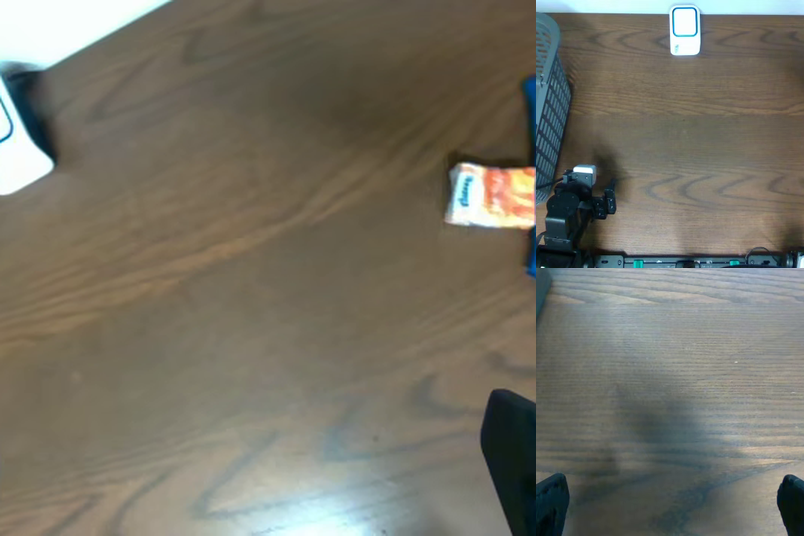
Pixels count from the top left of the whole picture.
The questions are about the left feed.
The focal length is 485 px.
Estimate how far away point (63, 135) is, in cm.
61.6
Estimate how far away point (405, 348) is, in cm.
45.3
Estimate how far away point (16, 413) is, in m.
0.55
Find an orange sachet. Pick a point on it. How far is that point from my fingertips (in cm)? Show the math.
Where the fingertips would meet: pixel (225, 443), depth ≈ 9.5 cm
Orange sachet: pixel (493, 194), depth ≈ 43.6 cm
Forward = object depth - fingertip depth = 43.6 - 9.5 = 34.1 cm
Right of the fingertips ≈ 24.3 cm
Down from the fingertips ≈ -10.0 cm
Distance = √(forward² + right² + down²) = √(34.1² + 24.3² + (-10.0)²) = 43.0 cm
